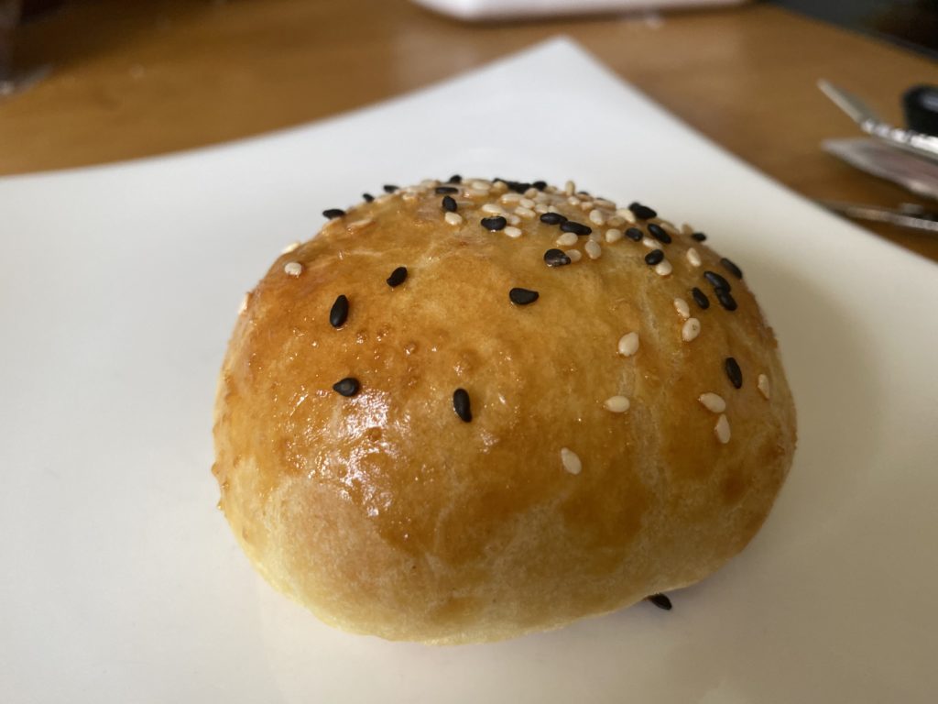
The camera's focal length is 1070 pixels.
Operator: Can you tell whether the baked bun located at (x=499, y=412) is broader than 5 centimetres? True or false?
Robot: True
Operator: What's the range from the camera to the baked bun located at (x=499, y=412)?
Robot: The depth is 11.9 centimetres.
